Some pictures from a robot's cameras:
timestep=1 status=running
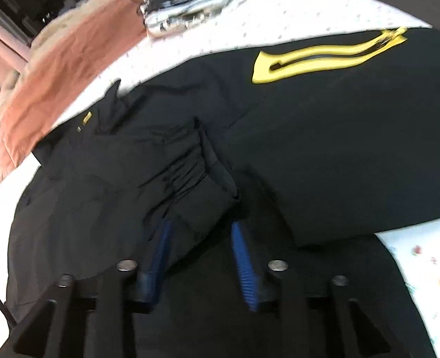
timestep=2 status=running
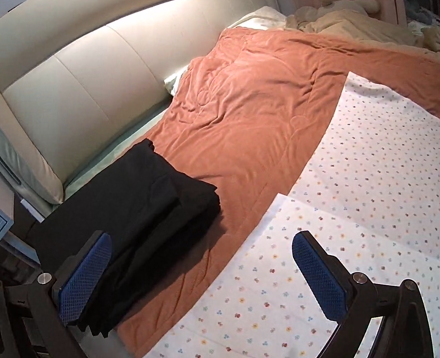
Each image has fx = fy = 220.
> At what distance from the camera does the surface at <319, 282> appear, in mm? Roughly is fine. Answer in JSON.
{"result_mm": 82}
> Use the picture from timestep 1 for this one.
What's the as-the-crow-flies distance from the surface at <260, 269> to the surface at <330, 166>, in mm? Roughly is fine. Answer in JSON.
{"result_mm": 78}
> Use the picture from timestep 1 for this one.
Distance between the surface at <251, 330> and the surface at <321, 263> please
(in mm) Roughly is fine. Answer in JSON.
{"result_mm": 52}
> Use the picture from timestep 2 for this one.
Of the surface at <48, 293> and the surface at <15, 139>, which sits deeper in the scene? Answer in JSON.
{"result": "surface at <15, 139>"}
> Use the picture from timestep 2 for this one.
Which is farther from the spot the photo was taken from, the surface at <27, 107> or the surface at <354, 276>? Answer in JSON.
{"result": "surface at <27, 107>"}
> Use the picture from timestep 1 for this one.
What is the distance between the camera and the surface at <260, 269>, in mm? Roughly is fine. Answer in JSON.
{"result_mm": 76}
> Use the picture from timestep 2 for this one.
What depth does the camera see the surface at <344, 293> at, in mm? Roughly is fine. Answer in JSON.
{"result_mm": 62}
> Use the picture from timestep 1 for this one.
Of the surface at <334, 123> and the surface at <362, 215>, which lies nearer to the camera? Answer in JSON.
{"result": "surface at <362, 215>"}
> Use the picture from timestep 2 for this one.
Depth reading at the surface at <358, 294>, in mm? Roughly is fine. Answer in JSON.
{"result_mm": 59}
